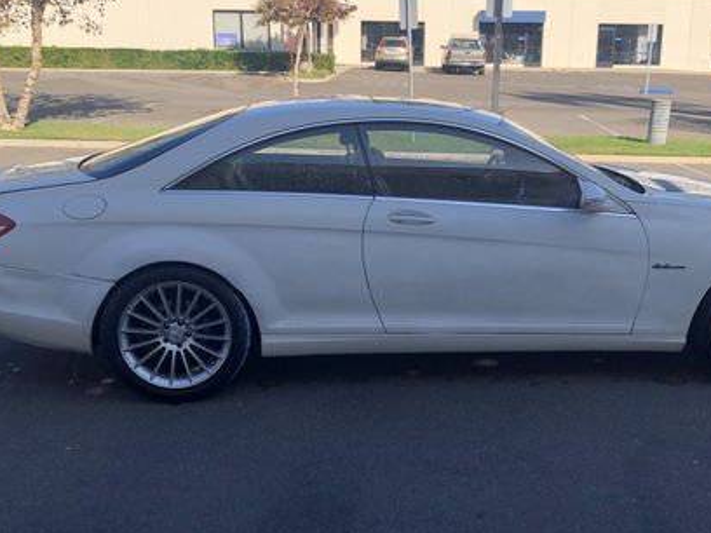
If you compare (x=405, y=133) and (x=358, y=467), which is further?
(x=405, y=133)

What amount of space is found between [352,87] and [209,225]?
29.8m

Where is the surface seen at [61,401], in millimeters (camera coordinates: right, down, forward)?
(-1484, 683, 4448)

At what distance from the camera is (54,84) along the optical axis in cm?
3228

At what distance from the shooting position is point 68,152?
15.0 metres

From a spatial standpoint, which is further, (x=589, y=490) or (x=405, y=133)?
(x=405, y=133)

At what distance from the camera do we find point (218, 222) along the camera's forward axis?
14.2 feet

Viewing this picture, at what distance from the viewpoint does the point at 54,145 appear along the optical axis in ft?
51.8

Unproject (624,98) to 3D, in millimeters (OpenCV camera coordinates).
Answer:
(9818, -6135, 31100)

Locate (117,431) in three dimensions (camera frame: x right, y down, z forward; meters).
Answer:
(-1.11, 0.77, 4.12)

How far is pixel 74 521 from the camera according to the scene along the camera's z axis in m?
3.32

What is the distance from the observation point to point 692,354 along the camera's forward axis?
16.8 ft

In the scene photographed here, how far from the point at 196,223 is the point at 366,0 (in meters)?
48.6

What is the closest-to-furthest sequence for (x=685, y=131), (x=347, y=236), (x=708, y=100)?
(x=347, y=236) < (x=685, y=131) < (x=708, y=100)

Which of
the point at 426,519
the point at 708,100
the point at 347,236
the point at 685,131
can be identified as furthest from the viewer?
the point at 708,100

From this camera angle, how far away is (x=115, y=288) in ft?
14.2

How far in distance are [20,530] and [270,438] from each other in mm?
1158

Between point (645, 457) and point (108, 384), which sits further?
point (108, 384)

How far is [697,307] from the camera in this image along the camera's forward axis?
14.9ft

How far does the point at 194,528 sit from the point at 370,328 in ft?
4.98

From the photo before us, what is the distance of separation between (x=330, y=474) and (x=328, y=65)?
38.7m

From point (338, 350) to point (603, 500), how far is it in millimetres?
1611

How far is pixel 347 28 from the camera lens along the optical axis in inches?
2016
